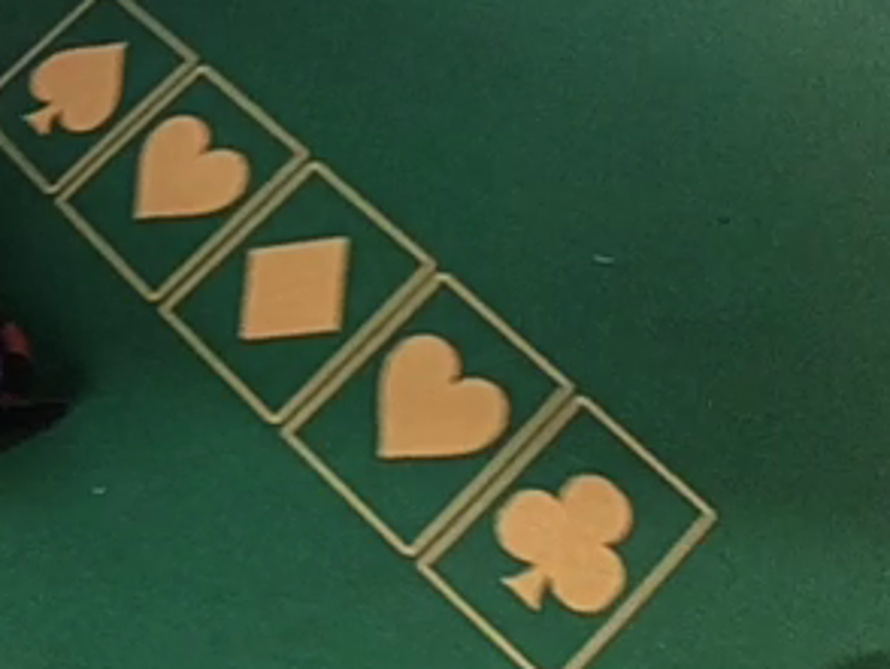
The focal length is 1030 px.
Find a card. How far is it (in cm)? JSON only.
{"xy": [582, 528], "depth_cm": 22.6}
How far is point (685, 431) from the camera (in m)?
0.229
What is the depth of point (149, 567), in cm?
23.8
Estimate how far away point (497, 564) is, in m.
0.226
